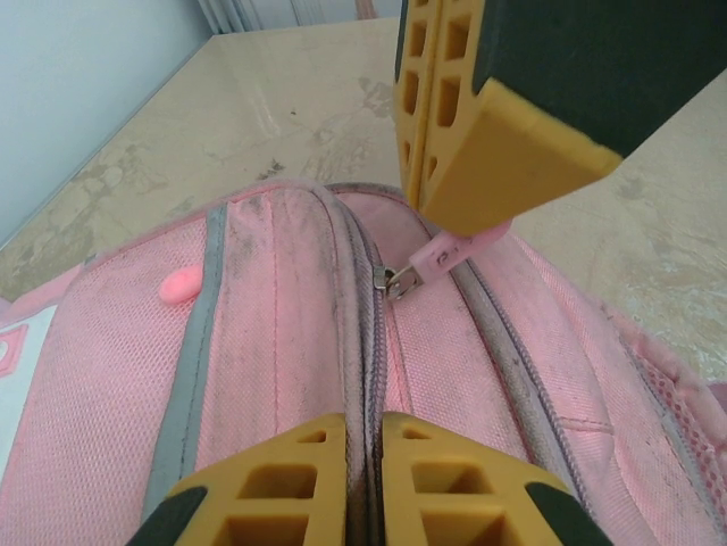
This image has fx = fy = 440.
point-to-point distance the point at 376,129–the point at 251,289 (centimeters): 34
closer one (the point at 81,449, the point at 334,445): point at 334,445
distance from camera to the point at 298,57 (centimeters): 58
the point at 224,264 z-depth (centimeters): 15
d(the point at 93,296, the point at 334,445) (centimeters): 13
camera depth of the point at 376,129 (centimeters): 44
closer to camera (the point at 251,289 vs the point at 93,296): point at 251,289
